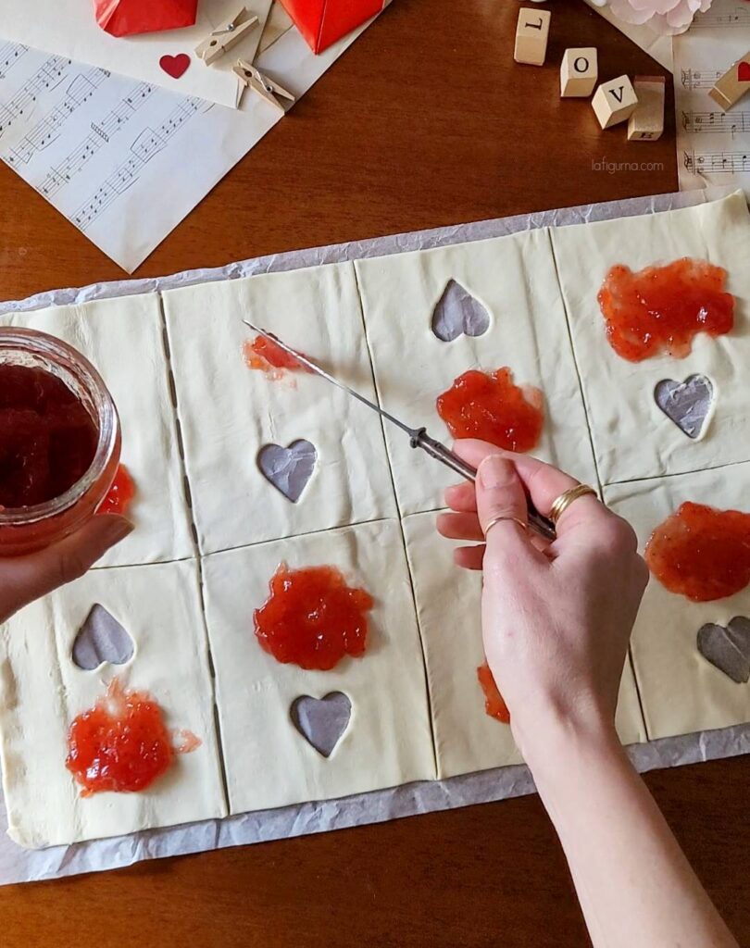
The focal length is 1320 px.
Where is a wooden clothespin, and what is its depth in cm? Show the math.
Position in the image: (226, 36)
Endpoints: (200, 57), (252, 14)
Size in pixels = sqrt((252 - 200)**2 + (57 - 14)**2) = 67 px
Physical size ~ 3.2 cm
Depth = focal length * physical size / size in pixels = 1320 * 3.2 / 67 = 63.0 cm
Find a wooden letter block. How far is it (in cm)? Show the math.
Position in the image: (647, 109)
Endpoints: (643, 141), (653, 76)
Size in pixels = sqrt((653 - 643)**2 + (141 - 76)**2) = 66 px
Physical size ~ 3.1 cm
Depth = focal length * physical size / size in pixels = 1320 * 3.1 / 66 = 62.0 cm
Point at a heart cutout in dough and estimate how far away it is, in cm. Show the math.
Position in the image: (102, 641)
Endpoints: (87, 670), (113, 616)
Size in pixels = sqrt((113 - 87)**2 + (670 - 616)**2) = 60 px
Physical size ~ 2.7 cm
Depth = focal length * physical size / size in pixels = 1320 * 2.7 / 60 = 59.4 cm
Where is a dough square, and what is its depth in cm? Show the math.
Position in the image: (277, 685)
Endpoints: (317, 535), (319, 799)
Size in pixels = sqrt((319 - 317)**2 + (799 - 535)**2) = 264 px
Physical size ~ 11.6 cm
Depth = focal length * physical size / size in pixels = 1320 * 11.6 / 264 = 58.0 cm
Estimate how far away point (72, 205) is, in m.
0.62
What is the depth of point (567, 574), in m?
0.47
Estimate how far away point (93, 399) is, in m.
0.47
